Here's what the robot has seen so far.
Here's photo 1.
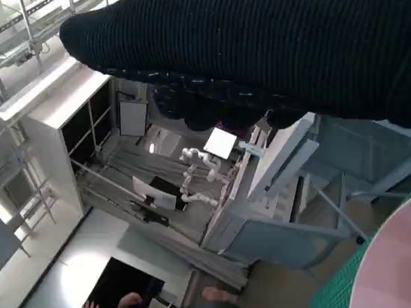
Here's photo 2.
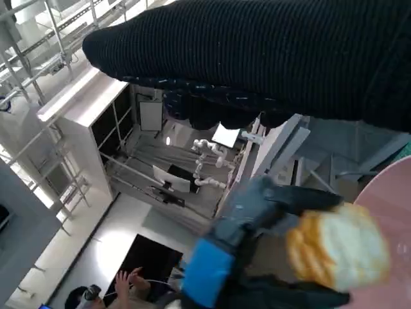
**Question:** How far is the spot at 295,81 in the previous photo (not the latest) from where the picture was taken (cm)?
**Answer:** Approximately 7.2 cm.

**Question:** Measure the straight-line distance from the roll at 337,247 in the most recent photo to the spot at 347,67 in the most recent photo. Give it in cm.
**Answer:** Roughly 10.7 cm in a straight line.

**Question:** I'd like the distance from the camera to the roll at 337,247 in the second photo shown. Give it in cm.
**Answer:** Depth: 14.8 cm.

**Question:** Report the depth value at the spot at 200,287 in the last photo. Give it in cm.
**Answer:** Around 16.2 cm.

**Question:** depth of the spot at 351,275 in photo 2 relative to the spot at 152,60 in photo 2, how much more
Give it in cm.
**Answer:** Depth difference is 3.6 cm.

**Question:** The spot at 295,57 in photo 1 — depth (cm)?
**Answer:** The camera is 6.9 cm from the spot at 295,57 in photo 1.

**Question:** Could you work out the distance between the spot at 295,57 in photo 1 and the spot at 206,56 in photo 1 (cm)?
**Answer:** Straight line: 2.1 cm.

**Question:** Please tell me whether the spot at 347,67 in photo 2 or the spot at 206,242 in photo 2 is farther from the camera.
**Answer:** The spot at 206,242 in photo 2 is further.

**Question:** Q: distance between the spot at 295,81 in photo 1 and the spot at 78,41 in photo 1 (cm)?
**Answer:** That's roughly 6.1 cm.

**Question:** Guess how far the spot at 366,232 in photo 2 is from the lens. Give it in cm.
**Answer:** I'd say 15.0 cm.

